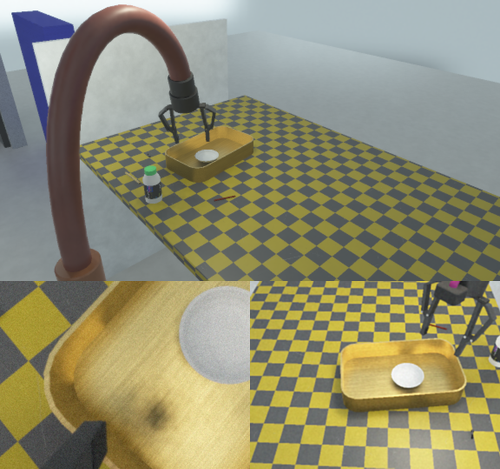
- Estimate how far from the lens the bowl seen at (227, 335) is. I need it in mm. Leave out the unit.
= 213
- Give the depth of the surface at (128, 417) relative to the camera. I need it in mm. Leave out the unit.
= 230
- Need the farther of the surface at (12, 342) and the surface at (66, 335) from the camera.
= surface at (12, 342)
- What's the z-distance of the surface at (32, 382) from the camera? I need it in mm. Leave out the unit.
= 245
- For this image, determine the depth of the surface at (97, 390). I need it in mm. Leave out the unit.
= 234
